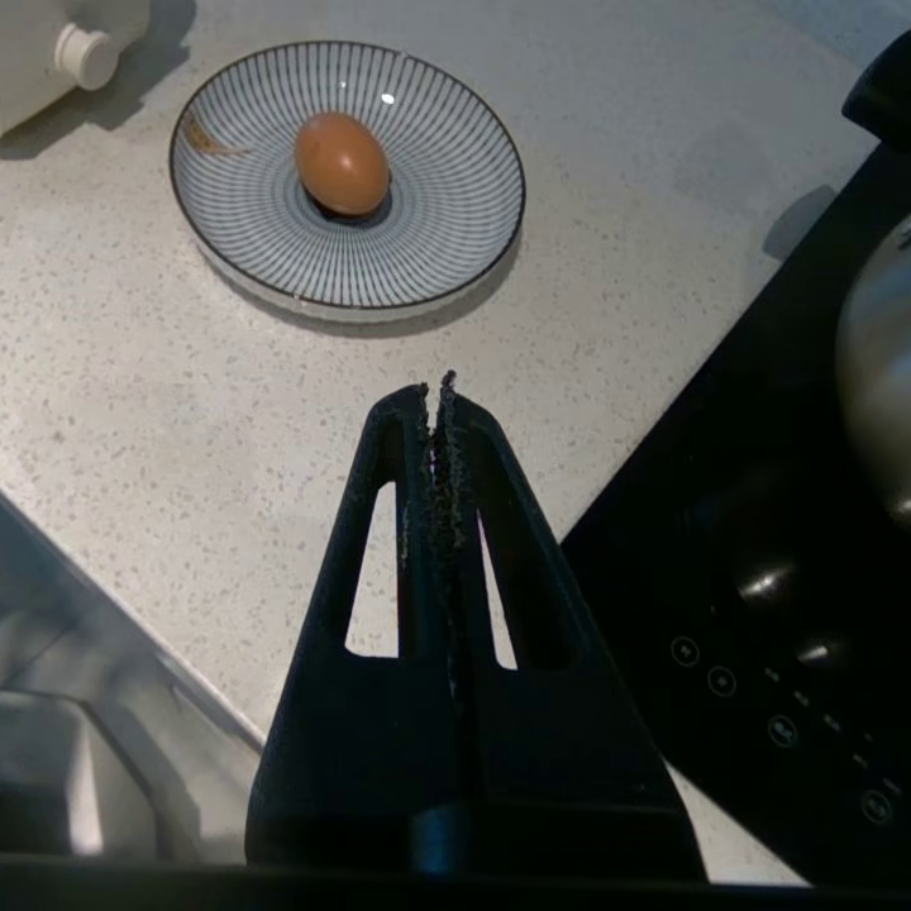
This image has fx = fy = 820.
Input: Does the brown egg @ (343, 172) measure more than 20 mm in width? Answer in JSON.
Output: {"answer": true}
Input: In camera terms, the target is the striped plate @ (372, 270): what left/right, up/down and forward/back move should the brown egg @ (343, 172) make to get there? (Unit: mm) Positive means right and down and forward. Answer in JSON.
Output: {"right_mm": 15, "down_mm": 45, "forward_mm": 12}
